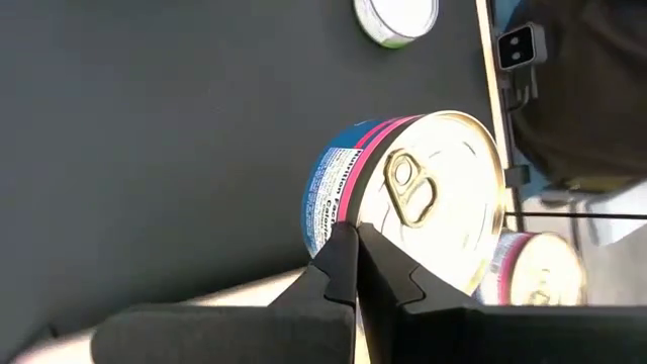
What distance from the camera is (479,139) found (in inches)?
5.37

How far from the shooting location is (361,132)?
0.129 metres

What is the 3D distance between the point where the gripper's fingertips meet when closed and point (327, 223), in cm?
1.3

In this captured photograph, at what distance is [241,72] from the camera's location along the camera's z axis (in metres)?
0.283

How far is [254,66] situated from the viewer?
0.288m

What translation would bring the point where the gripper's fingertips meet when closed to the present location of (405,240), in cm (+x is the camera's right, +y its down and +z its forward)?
(2.2, 0.3, 2.1)

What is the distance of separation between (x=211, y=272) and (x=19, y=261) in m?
0.123

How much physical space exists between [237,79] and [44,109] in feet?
0.449

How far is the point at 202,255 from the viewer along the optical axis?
26.4cm

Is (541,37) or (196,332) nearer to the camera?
(196,332)

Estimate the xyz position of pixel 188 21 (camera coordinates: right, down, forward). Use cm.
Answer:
(-11.3, -13.4, 26.6)

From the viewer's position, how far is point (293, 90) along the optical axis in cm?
30.4

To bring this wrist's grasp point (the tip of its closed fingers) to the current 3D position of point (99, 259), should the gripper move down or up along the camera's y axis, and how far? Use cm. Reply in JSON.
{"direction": "down", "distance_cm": 3.4}

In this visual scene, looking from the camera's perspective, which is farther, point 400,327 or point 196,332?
point 400,327

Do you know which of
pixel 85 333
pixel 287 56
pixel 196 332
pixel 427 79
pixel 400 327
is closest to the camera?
pixel 196 332

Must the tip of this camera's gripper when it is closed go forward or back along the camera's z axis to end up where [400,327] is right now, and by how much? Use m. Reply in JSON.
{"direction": "back", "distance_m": 0.048}

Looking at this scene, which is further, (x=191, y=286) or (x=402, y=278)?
(x=191, y=286)

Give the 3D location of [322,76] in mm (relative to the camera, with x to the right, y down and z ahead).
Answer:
(-3, -106, 317)

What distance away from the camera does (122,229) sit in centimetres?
24.1

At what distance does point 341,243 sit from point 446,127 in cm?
7.1

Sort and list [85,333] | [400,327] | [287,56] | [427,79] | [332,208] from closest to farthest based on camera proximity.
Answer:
[400,327]
[332,208]
[85,333]
[287,56]
[427,79]

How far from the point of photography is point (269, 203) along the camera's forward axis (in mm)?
289

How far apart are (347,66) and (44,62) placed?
0.243 metres

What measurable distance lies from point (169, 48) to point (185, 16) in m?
0.031

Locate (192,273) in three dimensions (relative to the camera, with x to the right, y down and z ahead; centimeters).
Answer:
(-10.6, 7.0, 26.0)

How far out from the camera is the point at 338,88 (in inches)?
12.77

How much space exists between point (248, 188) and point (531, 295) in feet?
0.766
